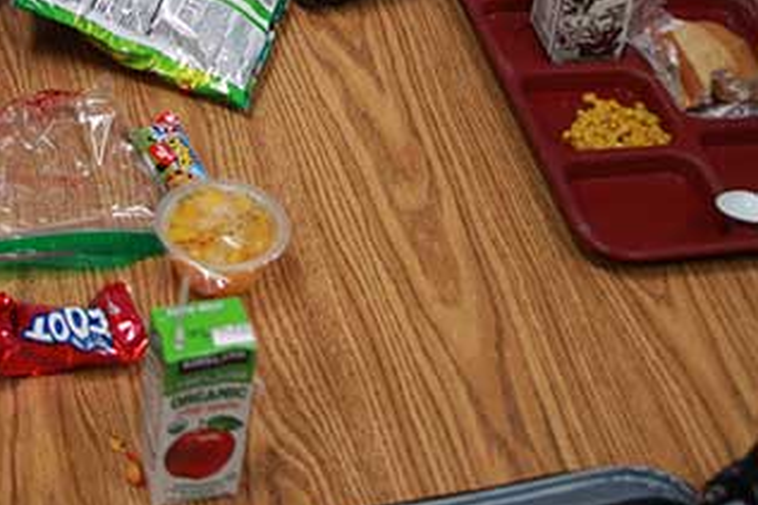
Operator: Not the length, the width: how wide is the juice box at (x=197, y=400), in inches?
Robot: The juice box at (x=197, y=400): about 2.2 in.
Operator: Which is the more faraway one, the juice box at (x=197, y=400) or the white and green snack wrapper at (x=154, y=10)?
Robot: The white and green snack wrapper lies farther out.
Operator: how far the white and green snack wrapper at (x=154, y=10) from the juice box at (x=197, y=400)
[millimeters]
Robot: It's about 357 mm.
